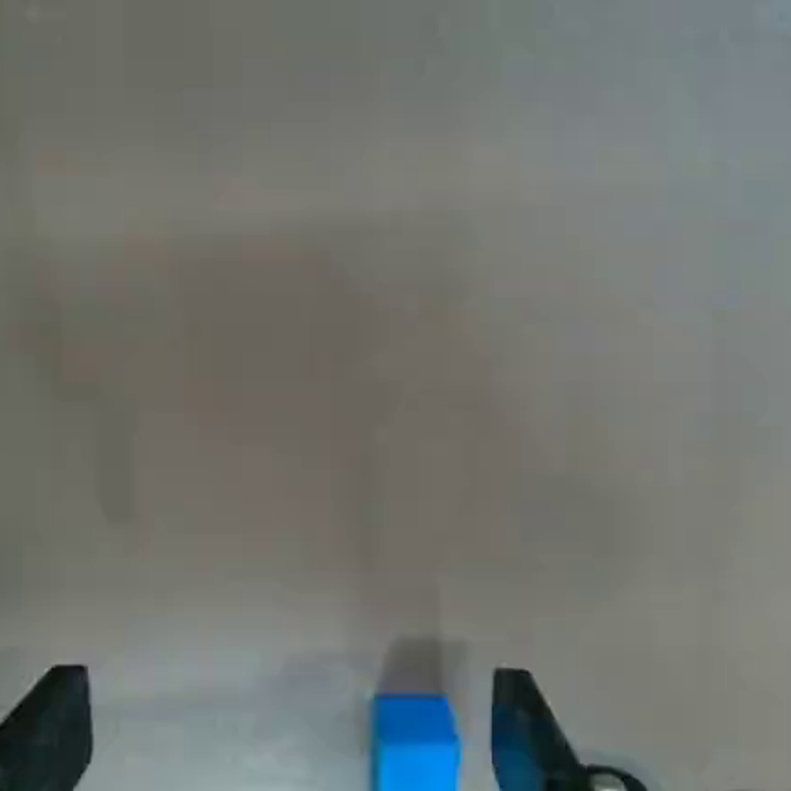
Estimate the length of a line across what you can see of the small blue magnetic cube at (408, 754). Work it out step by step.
True size ≈ 2.0 cm
Opposite edges: (373, 754), (459, 754)
Size in pixels = 459 - 373 = 86 px
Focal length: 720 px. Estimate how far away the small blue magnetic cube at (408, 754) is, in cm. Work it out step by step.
Depth = focal length · true size / size in pixels = 720 · 2.0 / 86 = 16.7 cm
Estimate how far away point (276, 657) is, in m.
0.180
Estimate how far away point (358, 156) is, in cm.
14.7
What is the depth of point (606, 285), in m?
0.155
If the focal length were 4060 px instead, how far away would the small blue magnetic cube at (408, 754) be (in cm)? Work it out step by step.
Depth = focal length · true size / size in pixels = 4060 · 2.0 / 86 = 94.4 cm
